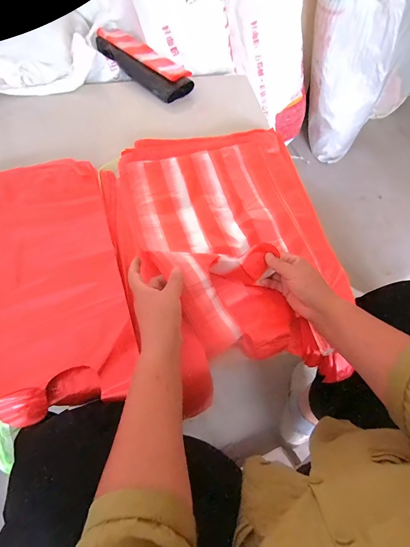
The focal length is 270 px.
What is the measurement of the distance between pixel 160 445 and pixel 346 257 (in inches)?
40.85

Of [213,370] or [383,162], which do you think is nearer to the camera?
[213,370]

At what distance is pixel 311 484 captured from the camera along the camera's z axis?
0.32 m

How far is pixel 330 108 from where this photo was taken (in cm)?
108.9

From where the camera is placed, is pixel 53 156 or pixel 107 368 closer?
pixel 107 368

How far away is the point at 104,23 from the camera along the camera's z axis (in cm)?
81.4

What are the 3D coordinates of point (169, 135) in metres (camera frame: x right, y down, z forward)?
(-0.113, -0.440, 0.876)

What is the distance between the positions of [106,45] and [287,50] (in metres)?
0.56

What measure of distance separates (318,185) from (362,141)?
1.289 feet

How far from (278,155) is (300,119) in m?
0.66

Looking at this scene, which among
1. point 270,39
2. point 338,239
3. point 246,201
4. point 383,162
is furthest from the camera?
point 383,162

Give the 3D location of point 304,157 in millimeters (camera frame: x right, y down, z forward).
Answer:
(449, -526, 1244)

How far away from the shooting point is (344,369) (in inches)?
17.66

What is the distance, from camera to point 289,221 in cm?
54.1

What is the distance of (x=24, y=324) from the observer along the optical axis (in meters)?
0.44

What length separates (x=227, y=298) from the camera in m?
0.46

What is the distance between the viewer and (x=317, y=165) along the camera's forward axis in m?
1.24

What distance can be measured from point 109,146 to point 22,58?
0.903ft

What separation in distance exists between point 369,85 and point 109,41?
3.038 ft

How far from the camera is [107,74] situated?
0.76m

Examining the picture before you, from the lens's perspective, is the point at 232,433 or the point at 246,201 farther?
the point at 232,433

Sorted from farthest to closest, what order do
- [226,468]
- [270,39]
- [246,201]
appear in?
1. [270,39]
2. [246,201]
3. [226,468]

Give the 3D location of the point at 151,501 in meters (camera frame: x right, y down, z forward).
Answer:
(-0.052, 0.224, 0.270)
